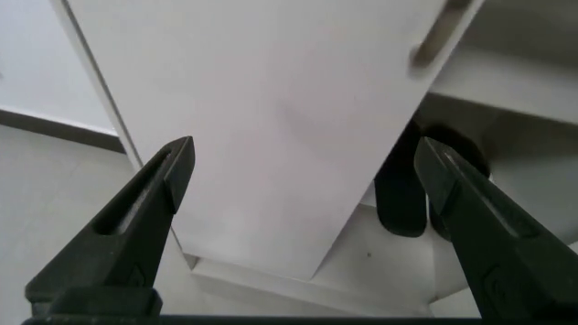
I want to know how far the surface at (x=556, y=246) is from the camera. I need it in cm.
The surface at (x=556, y=246) sits about 7.4 cm away.

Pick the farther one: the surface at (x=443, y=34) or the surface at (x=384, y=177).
The surface at (x=384, y=177) is the farther one.

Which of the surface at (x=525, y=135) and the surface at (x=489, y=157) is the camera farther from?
The surface at (x=489, y=157), I'd say.

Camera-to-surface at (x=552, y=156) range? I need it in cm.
About 32.7 cm from the camera.

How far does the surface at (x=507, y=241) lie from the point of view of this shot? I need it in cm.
Depth: 7.6 cm.

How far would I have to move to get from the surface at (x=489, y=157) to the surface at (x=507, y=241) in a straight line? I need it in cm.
Best guess: 42.7 cm.

